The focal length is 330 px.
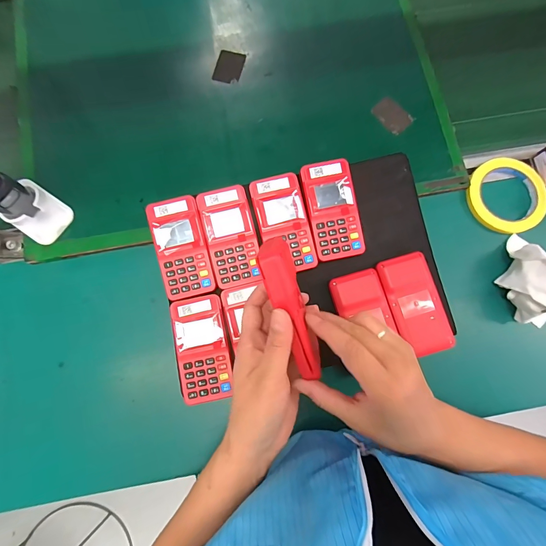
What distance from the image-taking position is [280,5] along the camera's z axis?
571 millimetres

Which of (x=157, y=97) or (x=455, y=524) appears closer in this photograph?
(x=455, y=524)

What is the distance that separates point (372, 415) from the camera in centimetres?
26.2

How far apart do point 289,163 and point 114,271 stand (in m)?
0.288

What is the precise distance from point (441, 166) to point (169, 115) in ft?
2.274

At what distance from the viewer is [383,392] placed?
251 mm

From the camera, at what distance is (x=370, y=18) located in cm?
55.0

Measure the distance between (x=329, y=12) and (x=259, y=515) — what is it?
28.17 inches

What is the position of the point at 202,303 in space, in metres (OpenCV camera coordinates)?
(-0.086, 0.037, 0.396)

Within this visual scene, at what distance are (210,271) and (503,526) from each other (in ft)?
1.112

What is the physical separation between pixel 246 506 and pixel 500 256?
42.9 cm

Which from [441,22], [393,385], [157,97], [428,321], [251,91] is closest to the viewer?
[393,385]

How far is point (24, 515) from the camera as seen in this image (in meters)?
1.157

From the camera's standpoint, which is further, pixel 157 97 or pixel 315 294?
pixel 157 97

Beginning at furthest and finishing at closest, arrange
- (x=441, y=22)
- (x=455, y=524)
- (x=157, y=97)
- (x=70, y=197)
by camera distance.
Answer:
(x=441, y=22) > (x=157, y=97) > (x=70, y=197) > (x=455, y=524)

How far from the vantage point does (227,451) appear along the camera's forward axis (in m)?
0.268

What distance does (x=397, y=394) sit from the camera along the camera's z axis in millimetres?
251

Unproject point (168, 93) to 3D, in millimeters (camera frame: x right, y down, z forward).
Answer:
(-266, -458, 832)

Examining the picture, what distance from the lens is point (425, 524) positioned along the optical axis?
19.8cm

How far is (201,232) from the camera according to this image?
0.404 m

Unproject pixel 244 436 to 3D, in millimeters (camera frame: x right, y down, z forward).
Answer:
(-23, 131, 261)

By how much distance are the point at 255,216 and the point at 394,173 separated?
202 mm

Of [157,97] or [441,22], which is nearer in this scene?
[157,97]
